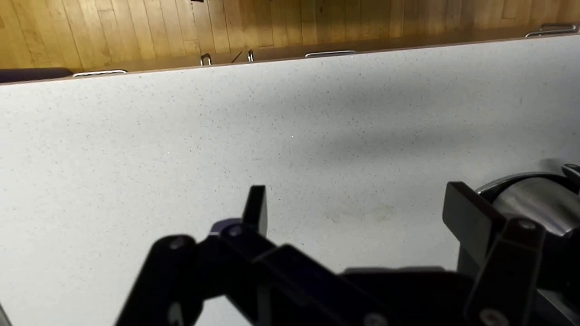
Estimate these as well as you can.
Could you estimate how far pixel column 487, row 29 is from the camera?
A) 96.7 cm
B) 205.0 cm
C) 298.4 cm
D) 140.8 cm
D
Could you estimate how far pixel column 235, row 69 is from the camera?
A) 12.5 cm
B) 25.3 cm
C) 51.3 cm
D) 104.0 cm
C
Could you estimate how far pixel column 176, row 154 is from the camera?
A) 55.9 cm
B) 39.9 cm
A
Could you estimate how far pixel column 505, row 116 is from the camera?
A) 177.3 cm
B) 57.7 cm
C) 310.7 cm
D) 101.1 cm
B
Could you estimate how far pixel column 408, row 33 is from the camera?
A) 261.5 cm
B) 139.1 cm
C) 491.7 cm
B
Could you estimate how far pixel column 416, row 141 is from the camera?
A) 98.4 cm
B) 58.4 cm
B
